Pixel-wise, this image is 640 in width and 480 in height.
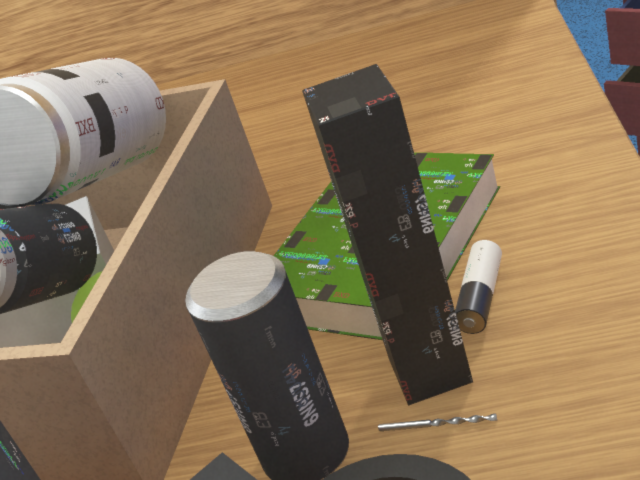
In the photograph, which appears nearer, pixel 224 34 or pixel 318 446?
pixel 318 446

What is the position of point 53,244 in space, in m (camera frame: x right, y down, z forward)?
(-0.167, 0.003, 0.581)

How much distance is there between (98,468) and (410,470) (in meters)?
0.19

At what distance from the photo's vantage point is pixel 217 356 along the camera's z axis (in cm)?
47.1

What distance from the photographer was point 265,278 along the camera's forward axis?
461 millimetres

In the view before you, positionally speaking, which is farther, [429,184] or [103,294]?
[429,184]

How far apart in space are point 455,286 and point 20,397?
0.29 m

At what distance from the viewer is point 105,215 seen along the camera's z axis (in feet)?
2.65

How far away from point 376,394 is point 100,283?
178 mm

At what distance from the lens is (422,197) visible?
0.48 meters

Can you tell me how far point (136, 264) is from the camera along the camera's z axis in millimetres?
555

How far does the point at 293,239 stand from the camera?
0.67 meters

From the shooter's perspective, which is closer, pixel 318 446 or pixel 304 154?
pixel 318 446

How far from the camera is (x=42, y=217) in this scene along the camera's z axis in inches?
23.21

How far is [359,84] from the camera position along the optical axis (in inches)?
18.30

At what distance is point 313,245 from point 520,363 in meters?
0.18

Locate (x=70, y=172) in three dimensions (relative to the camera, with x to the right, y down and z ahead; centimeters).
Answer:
(-16.2, -4.4, 60.4)

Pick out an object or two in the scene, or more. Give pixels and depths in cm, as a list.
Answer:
- can [269,365]: 46.8 cm
- battery [478,286]: 58.9 cm
